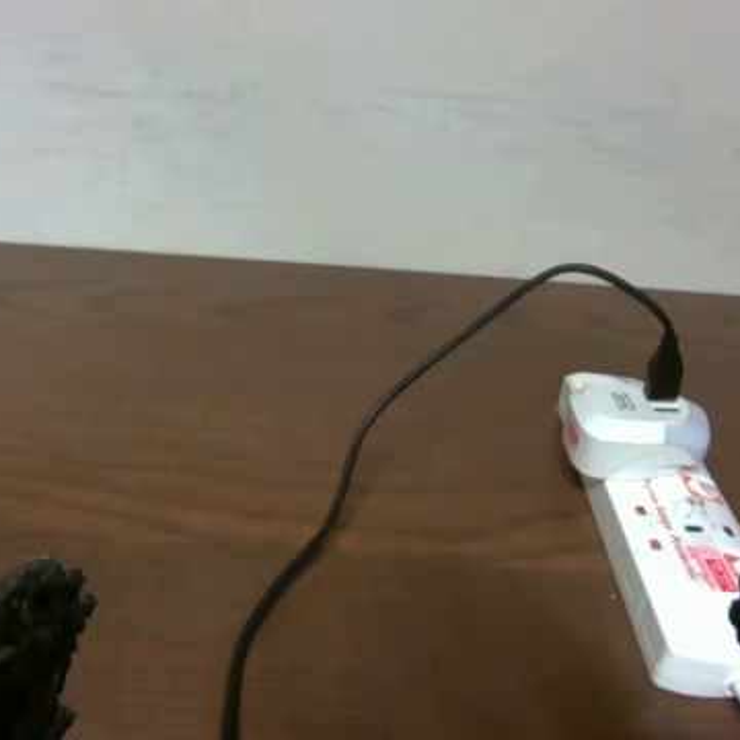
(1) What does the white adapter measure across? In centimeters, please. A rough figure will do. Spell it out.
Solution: Six centimetres
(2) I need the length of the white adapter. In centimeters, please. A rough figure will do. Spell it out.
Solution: Fifteen centimetres
